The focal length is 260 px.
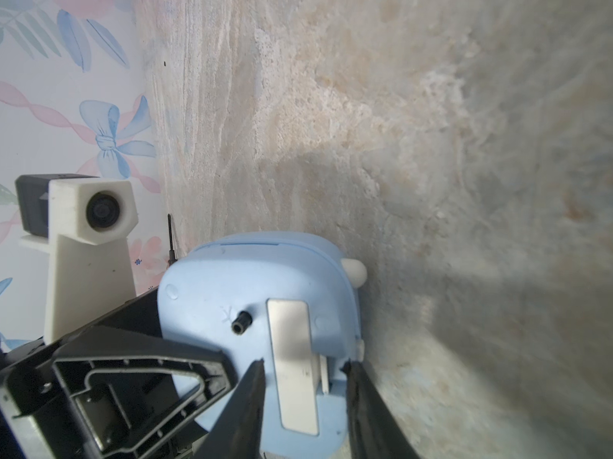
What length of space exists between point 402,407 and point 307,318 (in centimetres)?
6.8

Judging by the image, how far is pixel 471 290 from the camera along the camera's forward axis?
8.7 centimetres

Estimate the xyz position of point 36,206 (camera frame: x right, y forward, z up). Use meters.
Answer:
(-0.139, 0.134, 0.011)

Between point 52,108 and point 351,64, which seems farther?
point 52,108

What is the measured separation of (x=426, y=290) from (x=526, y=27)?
8.0 cm

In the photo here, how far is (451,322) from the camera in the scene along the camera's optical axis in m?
0.094

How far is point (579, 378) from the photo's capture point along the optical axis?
0.226ft

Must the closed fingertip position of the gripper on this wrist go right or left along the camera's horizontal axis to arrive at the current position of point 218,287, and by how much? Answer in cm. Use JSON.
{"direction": "left", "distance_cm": 3.7}

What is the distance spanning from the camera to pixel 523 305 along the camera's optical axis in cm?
7.6

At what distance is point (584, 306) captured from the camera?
0.217 feet

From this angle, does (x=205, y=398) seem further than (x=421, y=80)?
Yes

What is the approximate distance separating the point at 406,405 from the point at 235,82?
0.223 metres

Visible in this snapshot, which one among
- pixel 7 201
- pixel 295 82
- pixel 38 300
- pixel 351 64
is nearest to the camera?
pixel 351 64

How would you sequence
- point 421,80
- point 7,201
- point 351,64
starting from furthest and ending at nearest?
point 7,201
point 351,64
point 421,80

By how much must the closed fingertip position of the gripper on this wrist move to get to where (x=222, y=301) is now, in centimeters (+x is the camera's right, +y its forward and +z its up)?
(-3.6, 1.1, 2.3)

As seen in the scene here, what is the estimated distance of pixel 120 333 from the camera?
0.410 ft

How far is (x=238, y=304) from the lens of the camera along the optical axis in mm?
104

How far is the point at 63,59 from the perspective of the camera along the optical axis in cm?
46.4

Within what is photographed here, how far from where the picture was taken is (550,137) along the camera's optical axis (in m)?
0.066

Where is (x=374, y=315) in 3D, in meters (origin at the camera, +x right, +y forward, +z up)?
(0.033, 0.123, -0.039)

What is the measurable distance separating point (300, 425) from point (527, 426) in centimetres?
7.9

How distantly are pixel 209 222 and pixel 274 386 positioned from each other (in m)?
0.233

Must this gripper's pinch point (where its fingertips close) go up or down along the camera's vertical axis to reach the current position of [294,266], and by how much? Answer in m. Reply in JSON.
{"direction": "up", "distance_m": 0.038}

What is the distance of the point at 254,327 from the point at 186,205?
1.061 ft

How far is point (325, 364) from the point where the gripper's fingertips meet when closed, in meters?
0.007

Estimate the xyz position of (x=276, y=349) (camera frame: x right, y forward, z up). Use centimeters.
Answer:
(-1.2, 10.2, -4.5)

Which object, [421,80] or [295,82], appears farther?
[295,82]
